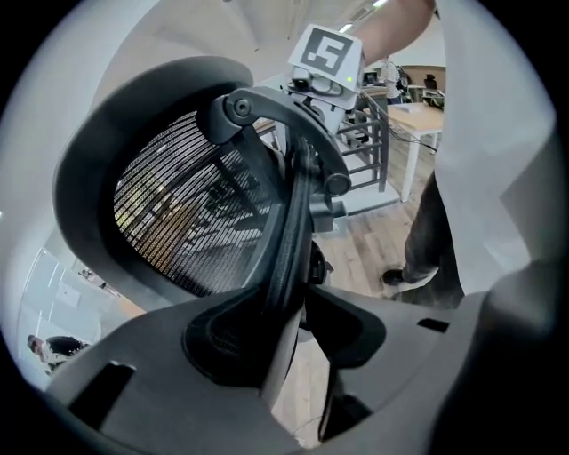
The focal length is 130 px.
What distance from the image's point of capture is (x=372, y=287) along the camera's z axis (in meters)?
0.800

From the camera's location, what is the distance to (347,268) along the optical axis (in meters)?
0.955

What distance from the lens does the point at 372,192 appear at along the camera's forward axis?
46.72 inches

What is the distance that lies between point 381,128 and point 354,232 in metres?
0.883

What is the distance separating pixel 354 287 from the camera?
852 millimetres

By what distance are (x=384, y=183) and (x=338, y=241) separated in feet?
2.351

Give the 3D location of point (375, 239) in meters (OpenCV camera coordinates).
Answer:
(0.777, 0.122, 0.995)

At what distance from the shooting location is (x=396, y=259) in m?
0.831

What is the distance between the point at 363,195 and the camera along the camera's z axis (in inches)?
47.87

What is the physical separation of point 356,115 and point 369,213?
4.879 ft

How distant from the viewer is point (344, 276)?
36.47 inches

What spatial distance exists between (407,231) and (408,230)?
0.046ft

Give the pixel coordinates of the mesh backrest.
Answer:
(179, 213)

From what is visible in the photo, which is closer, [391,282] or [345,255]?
[391,282]

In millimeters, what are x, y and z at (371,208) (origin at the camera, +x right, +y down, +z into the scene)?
(843, -160, 1147)

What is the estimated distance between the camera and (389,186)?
1.140 meters
